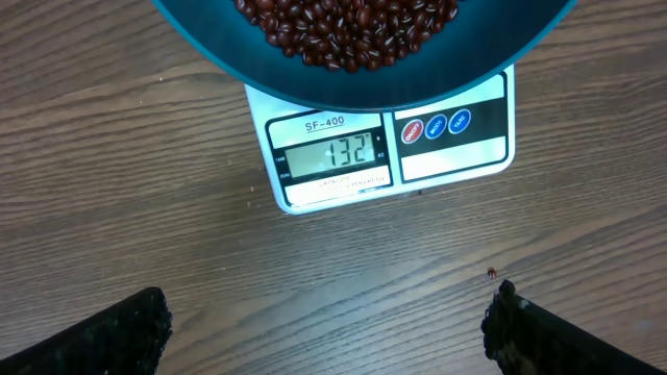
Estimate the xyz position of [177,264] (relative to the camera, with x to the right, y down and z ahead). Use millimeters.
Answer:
(-111, 53, 237)

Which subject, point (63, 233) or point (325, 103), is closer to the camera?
point (325, 103)

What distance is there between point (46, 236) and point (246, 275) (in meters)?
0.138

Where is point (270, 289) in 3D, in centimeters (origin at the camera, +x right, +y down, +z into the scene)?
(-4.7, 7.3, 24.3)

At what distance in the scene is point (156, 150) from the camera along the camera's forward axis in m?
0.218

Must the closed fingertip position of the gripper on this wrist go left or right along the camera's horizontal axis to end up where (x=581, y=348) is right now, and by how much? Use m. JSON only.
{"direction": "right", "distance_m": 0.048}

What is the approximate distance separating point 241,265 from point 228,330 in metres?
0.054

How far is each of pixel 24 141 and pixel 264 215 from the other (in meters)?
0.159

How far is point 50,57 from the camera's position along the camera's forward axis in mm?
204

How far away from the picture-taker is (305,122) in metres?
0.198

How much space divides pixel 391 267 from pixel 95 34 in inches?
9.48

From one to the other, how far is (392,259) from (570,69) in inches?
6.72

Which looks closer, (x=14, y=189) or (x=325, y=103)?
(x=325, y=103)

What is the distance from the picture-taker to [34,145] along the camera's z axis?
215 millimetres

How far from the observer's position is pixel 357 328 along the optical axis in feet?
0.829

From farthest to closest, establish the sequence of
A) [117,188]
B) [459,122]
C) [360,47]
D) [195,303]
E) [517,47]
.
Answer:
[195,303], [117,188], [459,122], [360,47], [517,47]

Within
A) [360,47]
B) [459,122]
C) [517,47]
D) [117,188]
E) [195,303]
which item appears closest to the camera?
[517,47]

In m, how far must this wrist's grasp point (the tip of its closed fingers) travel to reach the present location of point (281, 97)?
0.070

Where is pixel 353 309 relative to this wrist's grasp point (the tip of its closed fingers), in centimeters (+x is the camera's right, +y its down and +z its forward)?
(1.5, 5.6, 15.4)

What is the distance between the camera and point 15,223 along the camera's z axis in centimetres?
22.6

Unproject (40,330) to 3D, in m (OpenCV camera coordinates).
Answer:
(-0.216, 0.104, 0.245)

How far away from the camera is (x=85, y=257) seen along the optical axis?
0.767 ft

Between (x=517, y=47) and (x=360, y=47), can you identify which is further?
(x=360, y=47)

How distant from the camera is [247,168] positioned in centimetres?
22.3

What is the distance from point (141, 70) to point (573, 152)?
0.286 metres

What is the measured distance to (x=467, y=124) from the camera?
8.02 inches

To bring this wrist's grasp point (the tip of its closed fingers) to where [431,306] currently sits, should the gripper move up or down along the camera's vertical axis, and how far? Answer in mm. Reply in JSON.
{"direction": "down", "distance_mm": 54}
